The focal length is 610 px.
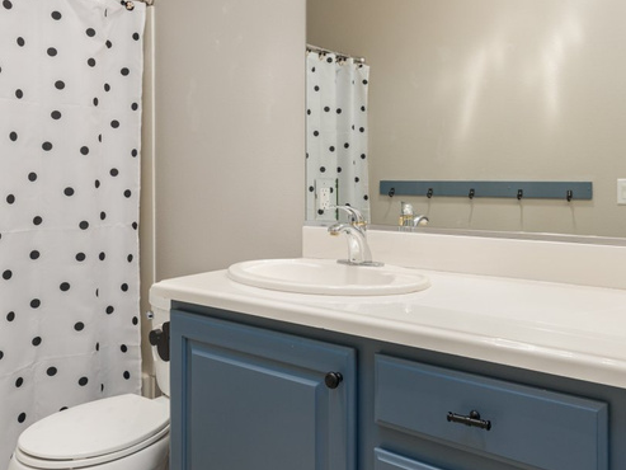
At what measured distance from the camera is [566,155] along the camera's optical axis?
142 centimetres

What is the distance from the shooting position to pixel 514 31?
1.46 metres

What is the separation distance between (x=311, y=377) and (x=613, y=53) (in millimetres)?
997

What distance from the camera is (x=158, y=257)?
2460mm

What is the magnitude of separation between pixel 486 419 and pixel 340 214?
0.96m

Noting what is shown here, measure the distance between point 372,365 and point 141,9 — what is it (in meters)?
1.77

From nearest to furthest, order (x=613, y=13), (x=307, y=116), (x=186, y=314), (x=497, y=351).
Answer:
(x=497, y=351)
(x=613, y=13)
(x=186, y=314)
(x=307, y=116)

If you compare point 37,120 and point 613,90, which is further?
point 37,120

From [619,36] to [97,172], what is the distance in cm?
176

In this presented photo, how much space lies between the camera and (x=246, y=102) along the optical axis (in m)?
2.08

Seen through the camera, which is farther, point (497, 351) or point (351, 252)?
point (351, 252)

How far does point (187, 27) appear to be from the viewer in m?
2.26

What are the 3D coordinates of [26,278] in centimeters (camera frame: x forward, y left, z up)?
(209, 92, -13)

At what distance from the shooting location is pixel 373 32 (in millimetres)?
1744

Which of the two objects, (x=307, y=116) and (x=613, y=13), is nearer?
(x=613, y=13)

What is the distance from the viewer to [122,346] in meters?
2.39

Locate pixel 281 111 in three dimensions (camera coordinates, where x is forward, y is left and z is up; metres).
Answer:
(1.98, 0.10, 0.41)

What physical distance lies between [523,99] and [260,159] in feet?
3.02

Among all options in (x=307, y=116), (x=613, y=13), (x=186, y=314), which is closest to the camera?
(x=613, y=13)

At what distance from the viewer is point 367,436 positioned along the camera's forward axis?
120 centimetres

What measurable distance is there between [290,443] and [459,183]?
786mm

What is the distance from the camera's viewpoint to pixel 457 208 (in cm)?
164

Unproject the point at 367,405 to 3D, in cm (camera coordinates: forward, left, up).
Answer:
(120, -11, -33)
